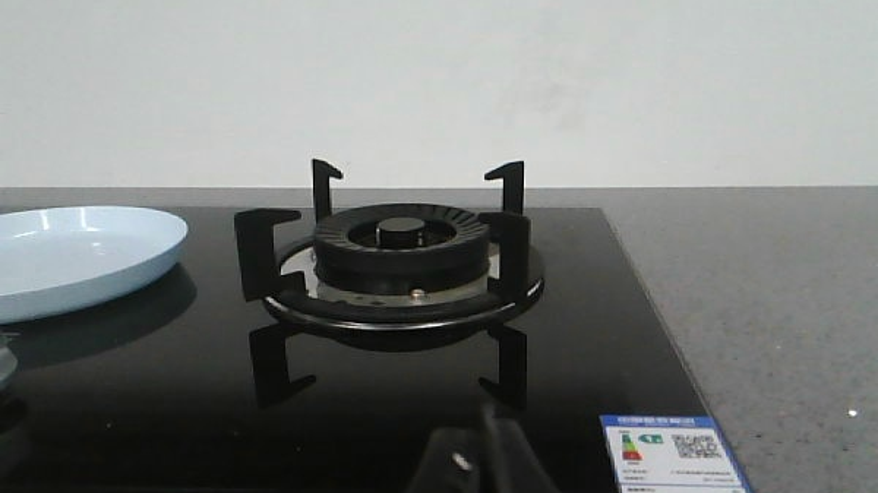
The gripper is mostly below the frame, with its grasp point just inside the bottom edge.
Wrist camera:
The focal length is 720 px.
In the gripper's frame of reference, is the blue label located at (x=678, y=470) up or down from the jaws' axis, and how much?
8.5 cm down.

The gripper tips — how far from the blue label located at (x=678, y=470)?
16.8 cm.

